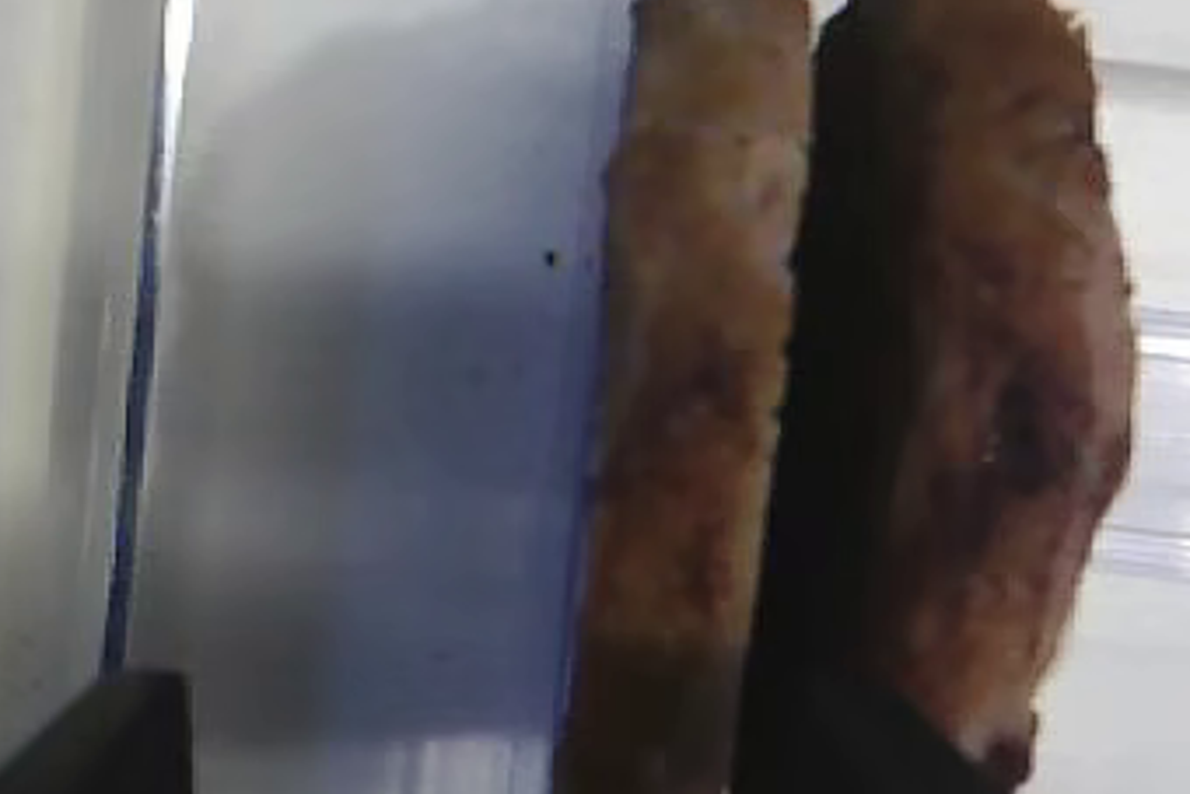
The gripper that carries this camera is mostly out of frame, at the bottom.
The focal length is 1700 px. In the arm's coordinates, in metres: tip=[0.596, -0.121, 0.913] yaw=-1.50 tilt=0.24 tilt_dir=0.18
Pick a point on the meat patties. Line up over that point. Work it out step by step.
Meat patties: at (848, 410)
Where the gripper would land: (516, 499)
Error right in the picture: about 0.028 m
Error up in the picture: about 0.023 m
Picture right, in the arm's axes = (cos(yaw), sin(yaw)) = (cos(-1.50), sin(-1.50)) = (0.071, -0.997)
Picture up, in the arm's axes = (-sin(yaw), cos(yaw)) = (0.997, 0.071)
Move = error right * picture right + error up * picture up = 0.028 * (0.071, -0.997) + 0.023 * (0.997, 0.071) = (0.025, -0.026) m
New position = tip + move = (0.596, -0.121) + (0.025, -0.026) = (0.621, -0.147) m
Distance to move = sqrt(0.025^2 + (-0.026)^2) = 0.036 m
Lined up to begin with (within 0.02 m)? 0.036 >= 0.02, so no
